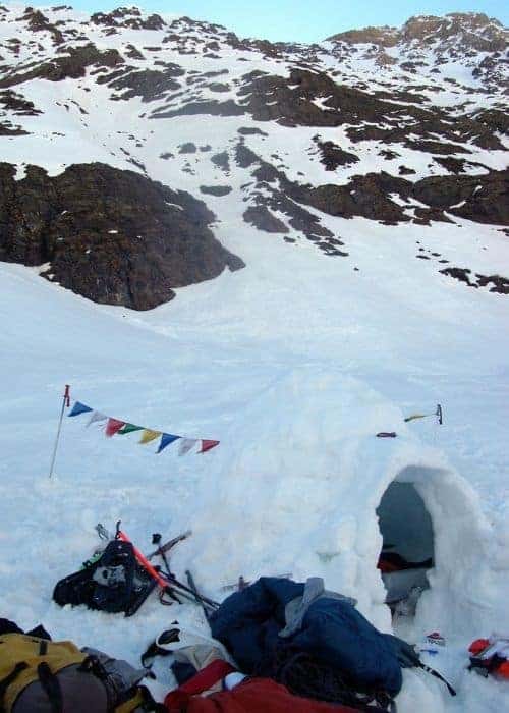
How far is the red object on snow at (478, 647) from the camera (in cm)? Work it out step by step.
Endpoints: (469, 653), (488, 638)
Physical size: about 22.3 cm
Size in pixels = sqrt((488 - 469)^2 + (653 - 638)^2) = 24 px
Focal length: about 560 px
Depth = focal length * physical size / size in pixels = 560 * 22.3 / 24 = 520.3 cm
